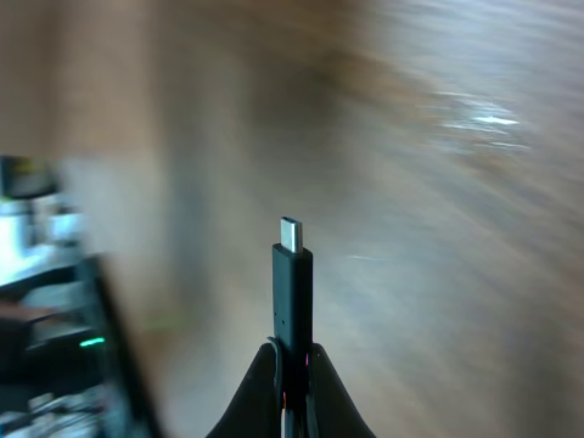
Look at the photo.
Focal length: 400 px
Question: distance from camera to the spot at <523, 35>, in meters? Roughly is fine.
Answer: Its depth is about 0.10m.

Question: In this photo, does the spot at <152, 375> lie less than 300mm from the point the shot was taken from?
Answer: no

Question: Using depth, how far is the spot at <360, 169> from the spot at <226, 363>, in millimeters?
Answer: About 169mm apart.

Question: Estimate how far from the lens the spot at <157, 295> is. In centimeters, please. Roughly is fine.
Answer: Somewhere near 37cm.

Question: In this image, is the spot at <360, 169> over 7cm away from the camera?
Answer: yes

